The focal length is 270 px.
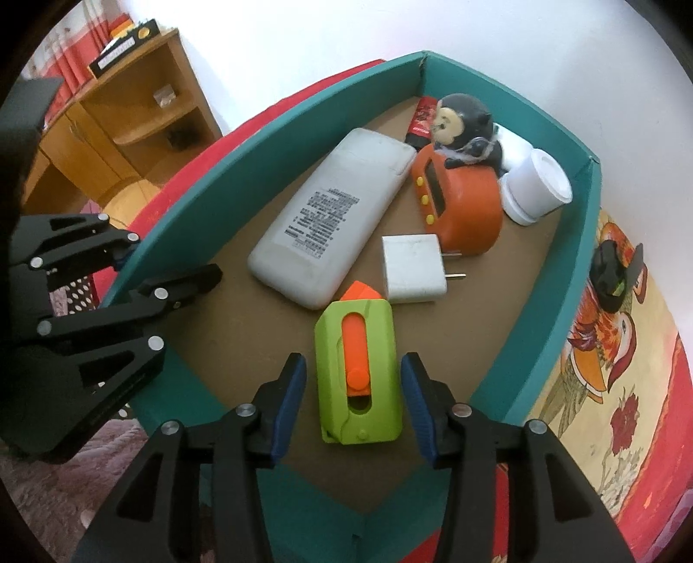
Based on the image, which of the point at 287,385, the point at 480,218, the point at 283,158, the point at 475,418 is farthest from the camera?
the point at 283,158

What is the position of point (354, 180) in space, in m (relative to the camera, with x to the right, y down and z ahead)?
(0.000, -0.070, 0.155)

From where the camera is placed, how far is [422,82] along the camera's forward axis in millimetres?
187

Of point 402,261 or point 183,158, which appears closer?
point 402,261

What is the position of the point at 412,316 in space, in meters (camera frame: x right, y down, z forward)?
(0.033, 0.013, 0.147)

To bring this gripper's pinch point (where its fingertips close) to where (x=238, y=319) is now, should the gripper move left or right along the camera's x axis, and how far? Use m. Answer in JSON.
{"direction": "left", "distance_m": 0.069}

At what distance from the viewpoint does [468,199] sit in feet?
0.387

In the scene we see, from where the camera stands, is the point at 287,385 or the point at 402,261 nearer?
the point at 287,385

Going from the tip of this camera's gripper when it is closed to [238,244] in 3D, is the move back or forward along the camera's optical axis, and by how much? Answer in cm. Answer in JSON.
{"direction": "forward", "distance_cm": 2.9}

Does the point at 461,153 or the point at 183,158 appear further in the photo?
the point at 183,158

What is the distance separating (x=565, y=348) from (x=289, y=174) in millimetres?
227

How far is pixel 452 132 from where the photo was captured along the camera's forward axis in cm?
9.9

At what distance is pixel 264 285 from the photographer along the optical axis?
15.1cm

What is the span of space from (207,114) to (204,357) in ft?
2.795

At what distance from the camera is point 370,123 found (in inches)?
7.37

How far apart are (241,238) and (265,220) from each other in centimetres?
2.0

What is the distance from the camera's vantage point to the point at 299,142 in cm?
14.7

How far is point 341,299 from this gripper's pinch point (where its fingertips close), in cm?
3.4

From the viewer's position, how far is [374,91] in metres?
0.160

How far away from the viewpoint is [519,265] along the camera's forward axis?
15.5cm

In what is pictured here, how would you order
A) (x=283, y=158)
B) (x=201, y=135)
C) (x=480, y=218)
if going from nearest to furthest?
(x=480, y=218) < (x=283, y=158) < (x=201, y=135)

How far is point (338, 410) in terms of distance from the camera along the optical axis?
0.113 m

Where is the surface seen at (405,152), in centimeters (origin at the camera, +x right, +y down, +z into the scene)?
(3.6, -9.8, 16.3)

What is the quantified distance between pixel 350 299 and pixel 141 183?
1.109 meters

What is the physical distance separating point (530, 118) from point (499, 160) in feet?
0.348

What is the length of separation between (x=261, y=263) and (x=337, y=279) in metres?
0.043

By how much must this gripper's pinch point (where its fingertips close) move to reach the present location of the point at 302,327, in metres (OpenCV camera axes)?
(-0.030, -0.017, 0.015)
